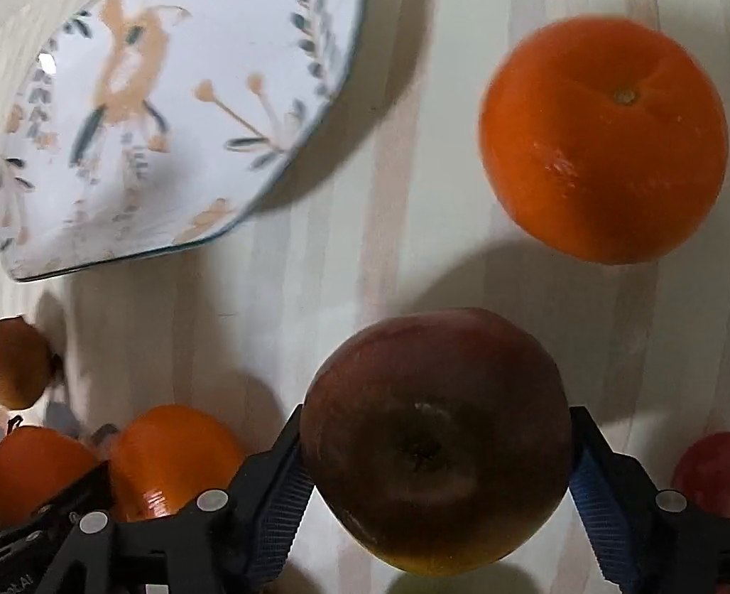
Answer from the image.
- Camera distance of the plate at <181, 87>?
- 17.2 cm
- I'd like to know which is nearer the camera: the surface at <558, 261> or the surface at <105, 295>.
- the surface at <558, 261>
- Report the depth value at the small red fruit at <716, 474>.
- 8.9 cm
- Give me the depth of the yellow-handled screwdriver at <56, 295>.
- I can't spot any yellow-handled screwdriver.
